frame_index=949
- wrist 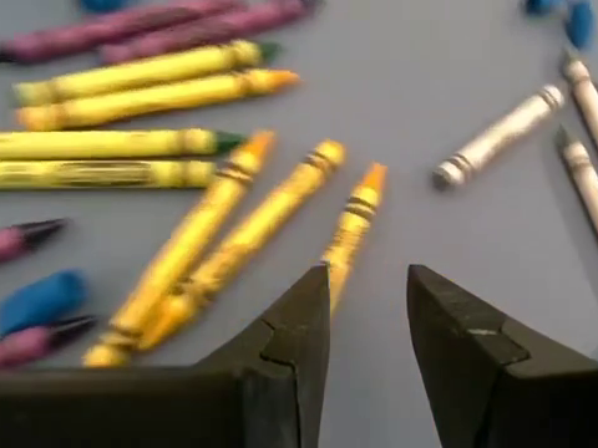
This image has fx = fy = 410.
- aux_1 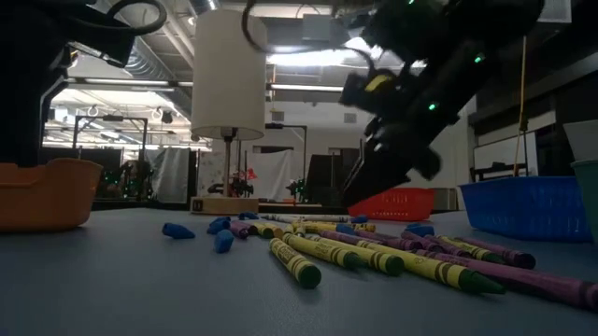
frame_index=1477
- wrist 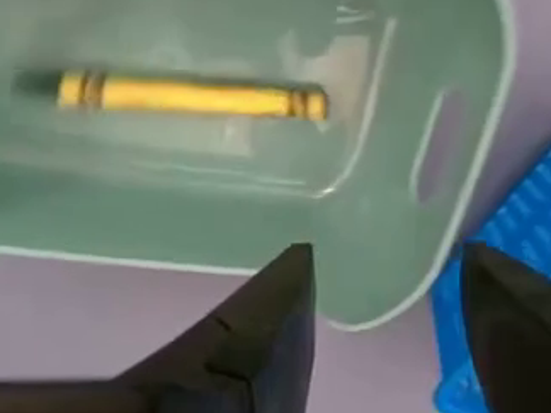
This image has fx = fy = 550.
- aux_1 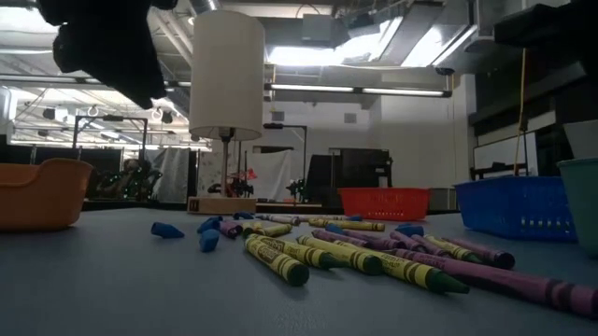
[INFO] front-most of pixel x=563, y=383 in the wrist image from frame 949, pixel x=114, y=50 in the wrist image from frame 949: Pixel x=563, y=383 in the wrist image from frame 949
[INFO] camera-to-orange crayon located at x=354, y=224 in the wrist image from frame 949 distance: 14 cm
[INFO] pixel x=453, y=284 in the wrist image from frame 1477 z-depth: 20 cm
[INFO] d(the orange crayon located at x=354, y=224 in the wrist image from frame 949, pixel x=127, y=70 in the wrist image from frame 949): 9 cm
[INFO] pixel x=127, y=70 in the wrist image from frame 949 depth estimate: 14 cm
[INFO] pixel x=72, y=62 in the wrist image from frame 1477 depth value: 17 cm
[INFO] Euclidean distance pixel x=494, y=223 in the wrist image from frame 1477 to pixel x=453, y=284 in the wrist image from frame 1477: 3 cm
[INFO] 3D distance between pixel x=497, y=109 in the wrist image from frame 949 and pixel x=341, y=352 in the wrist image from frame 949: 13 cm
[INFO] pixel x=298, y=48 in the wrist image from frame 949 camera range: 17 cm
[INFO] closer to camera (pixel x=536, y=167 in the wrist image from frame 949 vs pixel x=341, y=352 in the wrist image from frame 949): Pixel x=341, y=352 in the wrist image from frame 949
